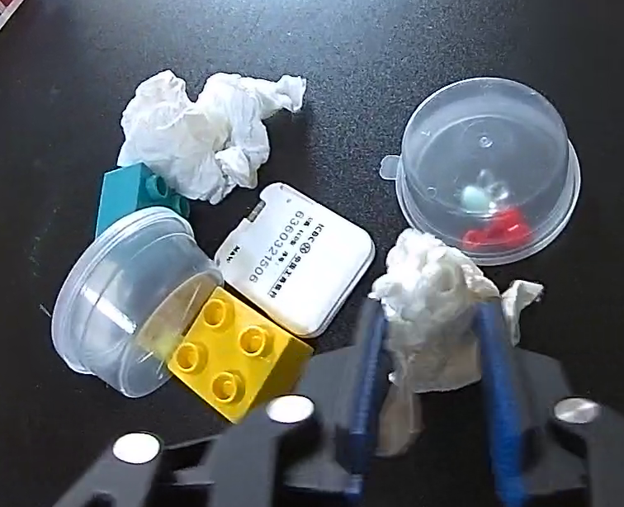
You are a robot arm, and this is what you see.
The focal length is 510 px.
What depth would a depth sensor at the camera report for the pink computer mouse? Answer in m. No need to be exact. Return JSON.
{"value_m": null}
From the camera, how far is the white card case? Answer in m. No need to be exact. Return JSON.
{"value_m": 0.16}
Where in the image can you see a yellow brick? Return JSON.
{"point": [235, 353]}
